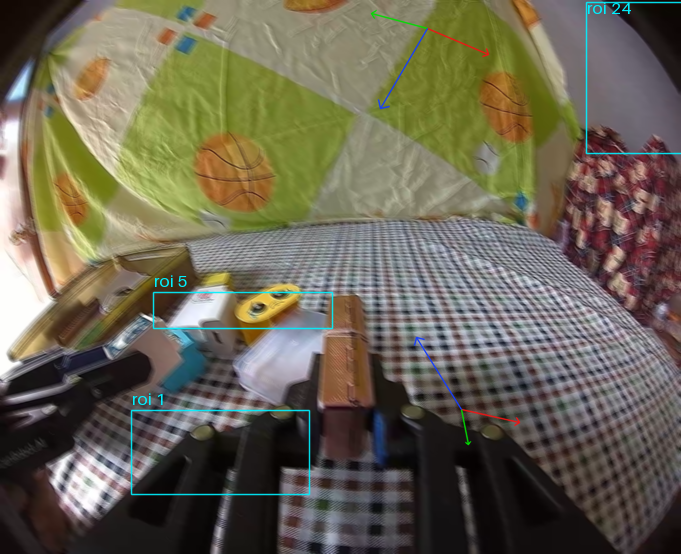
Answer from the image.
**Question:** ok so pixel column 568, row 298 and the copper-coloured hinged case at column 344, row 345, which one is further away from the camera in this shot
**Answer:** pixel column 568, row 298

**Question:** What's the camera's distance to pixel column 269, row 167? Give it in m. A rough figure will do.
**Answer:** 0.41

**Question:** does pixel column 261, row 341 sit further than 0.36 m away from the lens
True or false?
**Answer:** false

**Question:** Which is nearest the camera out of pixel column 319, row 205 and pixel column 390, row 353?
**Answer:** pixel column 390, row 353

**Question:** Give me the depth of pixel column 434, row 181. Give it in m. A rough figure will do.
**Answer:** 0.43

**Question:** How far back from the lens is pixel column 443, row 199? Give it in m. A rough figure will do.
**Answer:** 0.45

